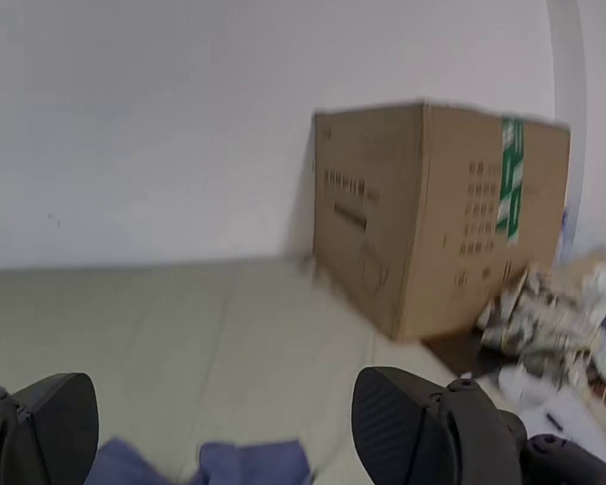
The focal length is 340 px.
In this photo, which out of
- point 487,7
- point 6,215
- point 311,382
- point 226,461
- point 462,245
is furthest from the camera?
point 487,7

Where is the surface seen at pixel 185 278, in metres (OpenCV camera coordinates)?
(-0.355, 0.113, 1.001)

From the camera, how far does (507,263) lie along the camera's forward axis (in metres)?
0.77

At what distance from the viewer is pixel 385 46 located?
1.14 meters

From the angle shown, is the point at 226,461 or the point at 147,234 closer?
the point at 226,461

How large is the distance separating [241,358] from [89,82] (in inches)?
37.54

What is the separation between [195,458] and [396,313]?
0.50 m

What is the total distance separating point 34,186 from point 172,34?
703 mm

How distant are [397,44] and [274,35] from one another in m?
0.48

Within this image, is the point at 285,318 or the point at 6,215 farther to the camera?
the point at 6,215

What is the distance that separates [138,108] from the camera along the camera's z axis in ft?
3.11

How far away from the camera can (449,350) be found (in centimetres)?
70.9

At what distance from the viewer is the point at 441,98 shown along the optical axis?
1274mm

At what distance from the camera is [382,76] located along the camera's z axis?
117.1cm

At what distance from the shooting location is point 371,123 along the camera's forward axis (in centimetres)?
78.8

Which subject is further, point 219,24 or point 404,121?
point 219,24

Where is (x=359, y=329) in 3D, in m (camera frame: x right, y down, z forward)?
(0.137, 0.203, 0.797)

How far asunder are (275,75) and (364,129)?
1.422 ft

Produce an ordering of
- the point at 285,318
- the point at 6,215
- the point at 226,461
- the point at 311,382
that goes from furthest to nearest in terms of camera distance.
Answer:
the point at 6,215, the point at 285,318, the point at 311,382, the point at 226,461

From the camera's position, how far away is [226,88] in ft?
3.35

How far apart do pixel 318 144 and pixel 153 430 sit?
98.2 centimetres

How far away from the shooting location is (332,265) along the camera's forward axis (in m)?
1.09

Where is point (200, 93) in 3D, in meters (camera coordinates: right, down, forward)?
(-0.316, -0.481, 0.999)
